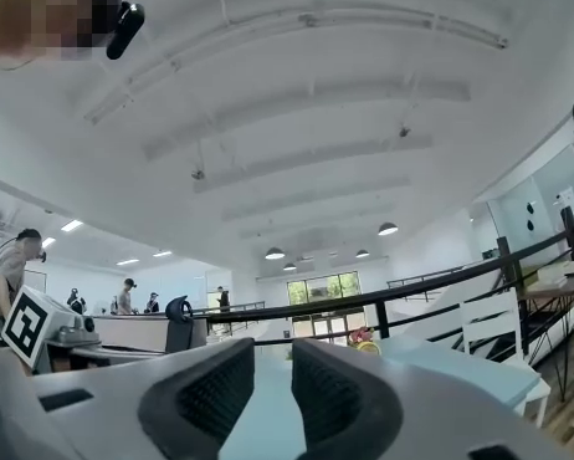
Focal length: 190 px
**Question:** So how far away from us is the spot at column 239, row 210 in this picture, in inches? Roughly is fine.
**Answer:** Depth: 195 inches.

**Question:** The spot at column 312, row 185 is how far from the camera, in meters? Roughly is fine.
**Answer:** About 4.68 meters.

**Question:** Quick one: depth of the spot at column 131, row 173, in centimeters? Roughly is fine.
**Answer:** It's about 264 centimeters away.

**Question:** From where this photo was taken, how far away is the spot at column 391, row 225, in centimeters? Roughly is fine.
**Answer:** About 439 centimeters from the camera.

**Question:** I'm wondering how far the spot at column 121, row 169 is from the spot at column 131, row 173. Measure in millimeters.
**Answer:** Just about 193 millimeters.

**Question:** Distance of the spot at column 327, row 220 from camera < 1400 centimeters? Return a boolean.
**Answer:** true

